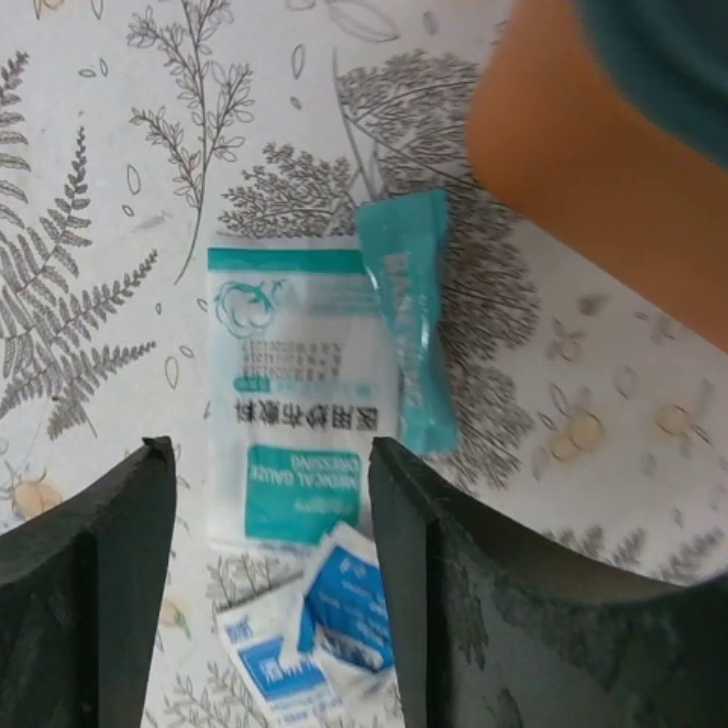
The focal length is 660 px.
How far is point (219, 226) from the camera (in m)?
0.198
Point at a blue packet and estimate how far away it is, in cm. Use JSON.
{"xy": [399, 220], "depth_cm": 17.9}
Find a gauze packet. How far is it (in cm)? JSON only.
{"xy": [302, 348], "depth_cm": 19.7}
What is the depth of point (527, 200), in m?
0.161
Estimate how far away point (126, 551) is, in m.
0.101
